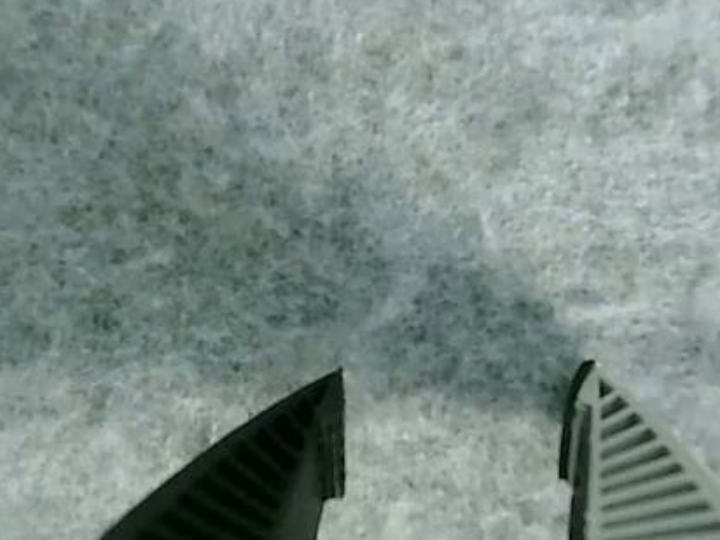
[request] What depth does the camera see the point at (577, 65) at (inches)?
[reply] About 4.4 inches from the camera.
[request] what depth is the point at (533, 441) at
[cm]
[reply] Approximately 12.5 centimeters.
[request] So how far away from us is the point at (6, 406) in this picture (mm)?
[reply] The camera is 130 millimeters from the point at (6, 406).
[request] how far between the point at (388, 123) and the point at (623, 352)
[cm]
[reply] Looks like 5.0 centimeters.
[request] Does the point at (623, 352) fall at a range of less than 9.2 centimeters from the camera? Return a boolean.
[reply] false
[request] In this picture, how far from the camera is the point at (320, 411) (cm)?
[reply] It's about 11.2 centimeters away.
